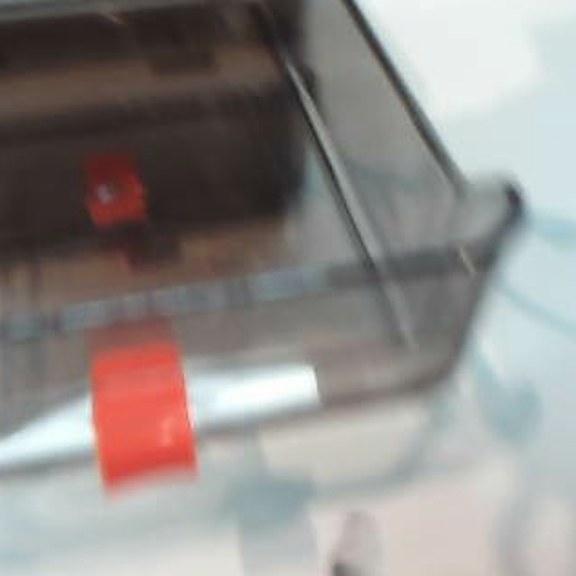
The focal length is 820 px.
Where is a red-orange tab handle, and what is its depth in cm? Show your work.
Location: (143, 411)
Endpoints: (130, 346), (149, 473)
Size in the image = √((149 − 130)² + (473 − 346)²) = 128 px
Actual size ≈ 2.1 cm
Distance = focal length × actual size ÷ size in the image = 820 × 2.1 ÷ 128 = 13.5 cm
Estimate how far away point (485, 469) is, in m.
0.210
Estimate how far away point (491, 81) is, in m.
0.339
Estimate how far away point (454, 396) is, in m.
0.226
